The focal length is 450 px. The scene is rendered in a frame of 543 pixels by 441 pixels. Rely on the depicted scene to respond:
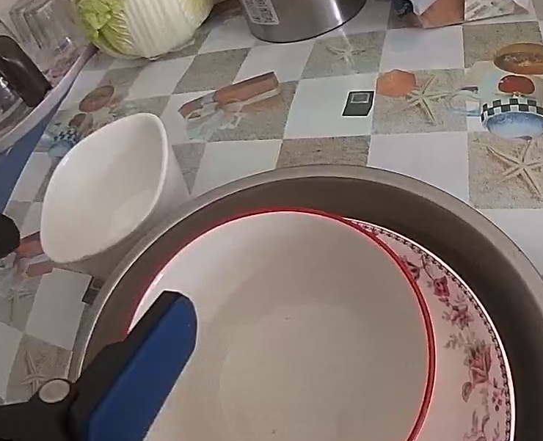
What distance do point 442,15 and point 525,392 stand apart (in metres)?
0.292

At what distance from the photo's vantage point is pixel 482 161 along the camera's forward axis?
25.1cm

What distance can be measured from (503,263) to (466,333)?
0.032 metres

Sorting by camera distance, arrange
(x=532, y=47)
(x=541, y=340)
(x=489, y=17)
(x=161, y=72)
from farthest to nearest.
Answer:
(x=161, y=72) > (x=489, y=17) > (x=532, y=47) > (x=541, y=340)

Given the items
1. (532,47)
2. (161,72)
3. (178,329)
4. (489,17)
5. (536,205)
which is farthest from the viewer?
(161,72)

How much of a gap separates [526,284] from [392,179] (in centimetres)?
8.0

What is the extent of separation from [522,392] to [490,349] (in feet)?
0.070

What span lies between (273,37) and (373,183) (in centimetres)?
24.3

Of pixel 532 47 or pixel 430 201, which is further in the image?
pixel 532 47

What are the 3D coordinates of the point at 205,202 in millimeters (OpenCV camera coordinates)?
(-35, -9, 238)

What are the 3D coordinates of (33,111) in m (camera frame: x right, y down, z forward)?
(-0.295, -0.116, 0.480)

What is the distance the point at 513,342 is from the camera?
5.88 inches

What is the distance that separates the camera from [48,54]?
544 mm

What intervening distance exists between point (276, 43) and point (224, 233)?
282 mm

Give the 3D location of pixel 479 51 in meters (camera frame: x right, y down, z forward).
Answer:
(0.154, -0.127, 0.296)

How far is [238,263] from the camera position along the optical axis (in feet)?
0.609

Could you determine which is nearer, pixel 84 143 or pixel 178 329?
pixel 178 329

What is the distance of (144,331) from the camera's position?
9.8 centimetres

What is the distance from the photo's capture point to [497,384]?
0.145 m

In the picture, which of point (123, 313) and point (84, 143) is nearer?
point (123, 313)

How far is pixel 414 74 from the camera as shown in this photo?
12.03 inches

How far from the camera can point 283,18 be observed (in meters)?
0.369

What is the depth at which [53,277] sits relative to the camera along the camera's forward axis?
0.342 metres
